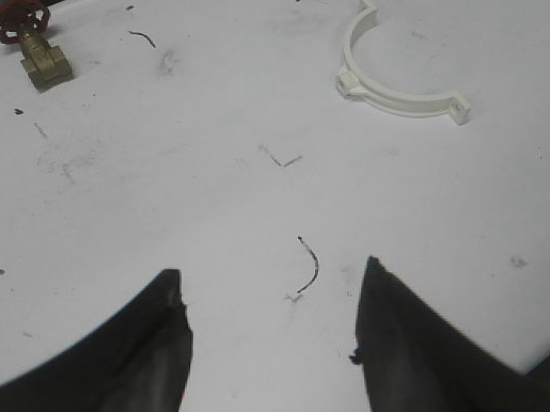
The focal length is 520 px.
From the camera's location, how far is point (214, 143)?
0.415m

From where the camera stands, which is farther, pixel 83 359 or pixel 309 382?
pixel 309 382

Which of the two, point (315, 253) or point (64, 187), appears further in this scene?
point (64, 187)

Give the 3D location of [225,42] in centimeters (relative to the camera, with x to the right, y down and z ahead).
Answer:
(-4.5, -14.9, 47.3)

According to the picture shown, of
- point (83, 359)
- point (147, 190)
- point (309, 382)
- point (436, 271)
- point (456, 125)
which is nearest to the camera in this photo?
point (83, 359)

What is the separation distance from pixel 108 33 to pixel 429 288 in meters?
0.357

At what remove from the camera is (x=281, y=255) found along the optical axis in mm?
365

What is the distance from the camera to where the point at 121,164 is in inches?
15.98

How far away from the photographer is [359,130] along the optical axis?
0.419 metres

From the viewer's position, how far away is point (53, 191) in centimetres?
39.5

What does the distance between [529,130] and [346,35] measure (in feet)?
0.551

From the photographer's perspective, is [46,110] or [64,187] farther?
[46,110]

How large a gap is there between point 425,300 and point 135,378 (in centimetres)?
29.3

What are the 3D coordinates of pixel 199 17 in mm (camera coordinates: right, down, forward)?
(-72, -178, 490)

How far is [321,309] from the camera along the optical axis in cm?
34.5

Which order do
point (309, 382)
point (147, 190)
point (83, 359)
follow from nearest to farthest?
point (83, 359) < point (309, 382) < point (147, 190)

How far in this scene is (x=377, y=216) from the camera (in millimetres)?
379

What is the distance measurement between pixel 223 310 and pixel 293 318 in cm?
4.6

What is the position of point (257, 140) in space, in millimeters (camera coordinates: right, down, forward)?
(-14, -52, 416)

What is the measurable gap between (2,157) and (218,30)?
0.214 meters

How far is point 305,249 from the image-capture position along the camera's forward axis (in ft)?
1.204

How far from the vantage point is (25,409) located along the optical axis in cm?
6.7

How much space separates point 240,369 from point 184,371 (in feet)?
0.726
